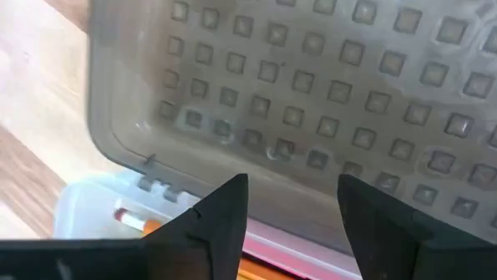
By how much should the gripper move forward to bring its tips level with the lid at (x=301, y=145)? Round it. Looks like 0.03 meters.
